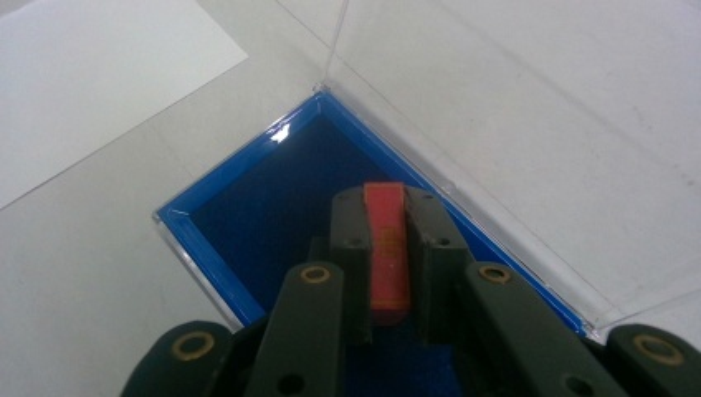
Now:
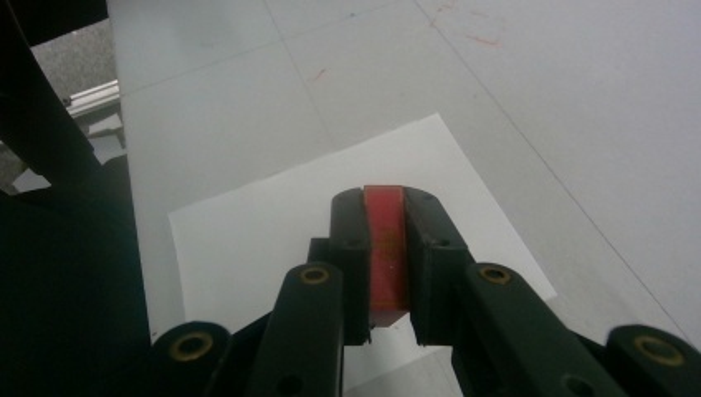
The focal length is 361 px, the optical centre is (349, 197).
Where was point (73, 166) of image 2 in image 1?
out of view
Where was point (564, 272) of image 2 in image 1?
[256, 41]
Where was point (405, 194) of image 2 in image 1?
on the gripper
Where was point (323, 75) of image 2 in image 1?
out of view
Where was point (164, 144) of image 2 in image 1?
out of view
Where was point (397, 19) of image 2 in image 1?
out of view
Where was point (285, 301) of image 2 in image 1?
on the gripper
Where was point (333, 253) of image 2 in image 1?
on the gripper
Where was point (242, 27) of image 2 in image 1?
out of view
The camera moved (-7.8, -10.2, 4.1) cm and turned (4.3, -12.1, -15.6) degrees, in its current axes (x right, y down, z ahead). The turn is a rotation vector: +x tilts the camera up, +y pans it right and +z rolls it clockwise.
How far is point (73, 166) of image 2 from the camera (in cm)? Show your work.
In image 1: out of view, so can't triangulate
Depth by eye ≈ 36.4 cm
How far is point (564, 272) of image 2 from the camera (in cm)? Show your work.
In image 1: (256, 41)
Lens distortion: small
Without the rotation = (256, 41) rotated by (-4.3, 12.1, 15.6) degrees = (374, 66)
Disparity in y = 66 − 272 = -206 px
Pixels from centre = 66 − 197 = -131 px
Depth = (focal length × move down − pixels from centre × move ahead) / disparity = (361 × (-10.2) − (-131) × 4.1) / (-206) = (-3682.2 − (-537.1)) / (-206) = -3145.1 / (-206) = 15.3 cm
